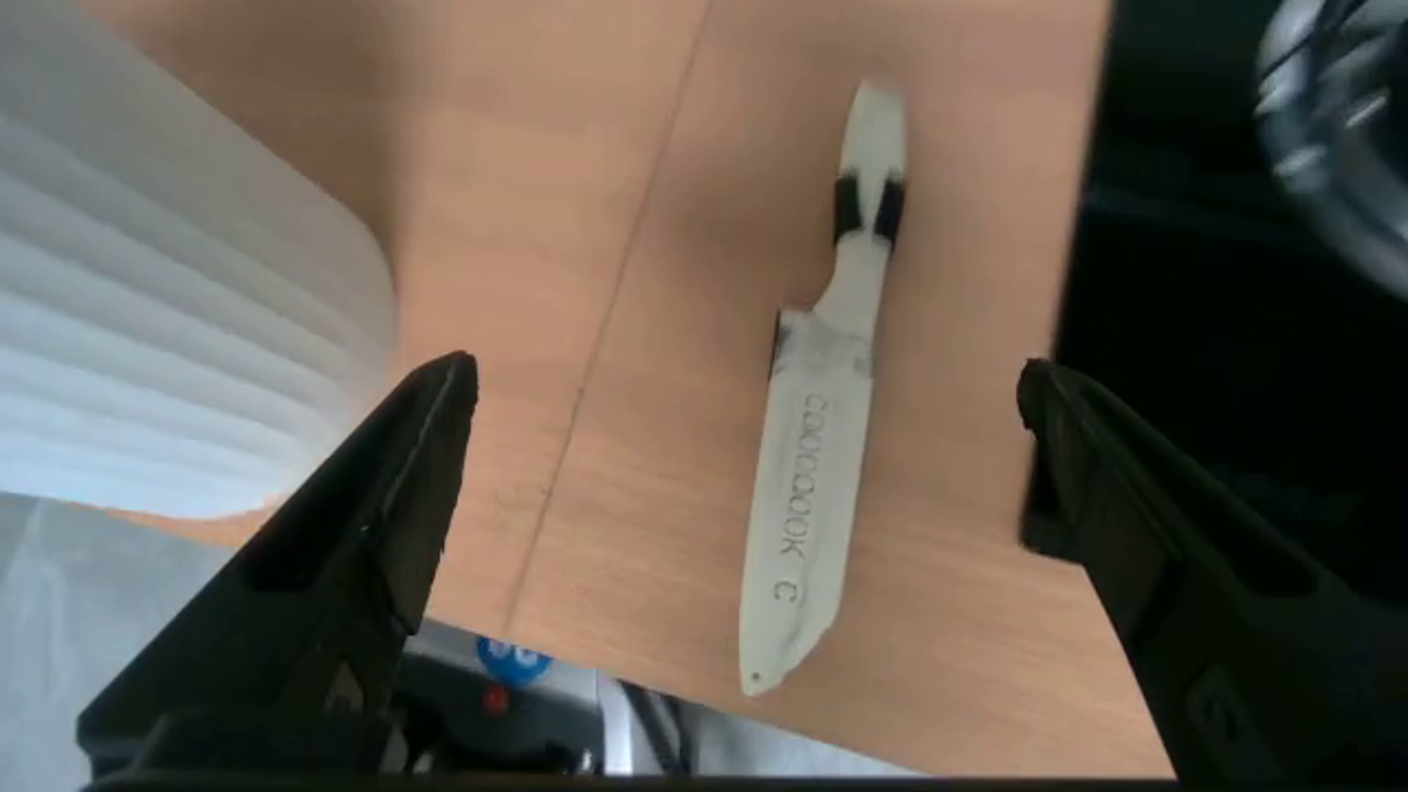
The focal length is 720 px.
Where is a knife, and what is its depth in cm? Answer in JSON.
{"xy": [826, 474], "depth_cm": 30.8}
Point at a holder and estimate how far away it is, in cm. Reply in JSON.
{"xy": [177, 331], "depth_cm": 23.0}
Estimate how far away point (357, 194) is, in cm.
37.3
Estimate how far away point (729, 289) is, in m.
0.346
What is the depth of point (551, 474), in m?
0.332
